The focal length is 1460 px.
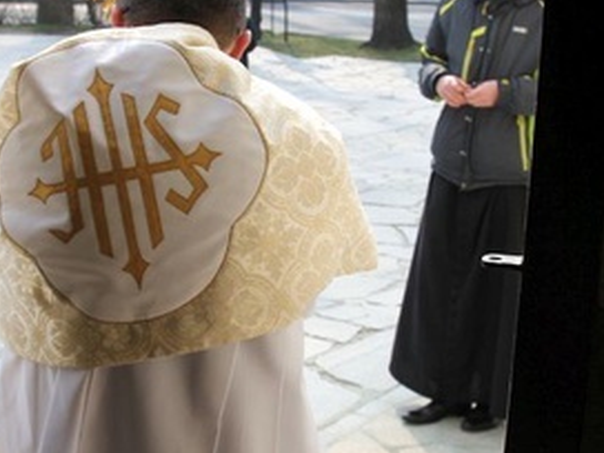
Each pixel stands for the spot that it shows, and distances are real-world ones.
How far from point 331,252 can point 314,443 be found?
363mm

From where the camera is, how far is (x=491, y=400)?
5.33 meters

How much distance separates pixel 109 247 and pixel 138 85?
27 cm

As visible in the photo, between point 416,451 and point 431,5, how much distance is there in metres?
24.3

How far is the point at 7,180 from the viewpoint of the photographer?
8.04 ft

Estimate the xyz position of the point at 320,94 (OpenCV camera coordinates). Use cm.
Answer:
(19, -133, 1472)

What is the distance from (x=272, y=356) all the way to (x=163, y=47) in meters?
0.56

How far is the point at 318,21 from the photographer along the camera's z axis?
24559mm

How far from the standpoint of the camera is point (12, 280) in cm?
246

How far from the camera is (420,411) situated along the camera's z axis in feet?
17.9

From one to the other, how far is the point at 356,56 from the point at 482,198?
46.0ft

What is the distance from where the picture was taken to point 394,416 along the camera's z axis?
5.55m

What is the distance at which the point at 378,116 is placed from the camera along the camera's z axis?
1334cm

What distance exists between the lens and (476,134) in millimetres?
5067

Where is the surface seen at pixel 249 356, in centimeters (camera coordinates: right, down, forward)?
(-9, 22, 250)

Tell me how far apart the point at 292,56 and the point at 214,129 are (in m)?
16.5

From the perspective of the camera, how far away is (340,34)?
22.4 m

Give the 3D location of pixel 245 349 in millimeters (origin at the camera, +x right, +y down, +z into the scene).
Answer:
(-97, 210, 2494)
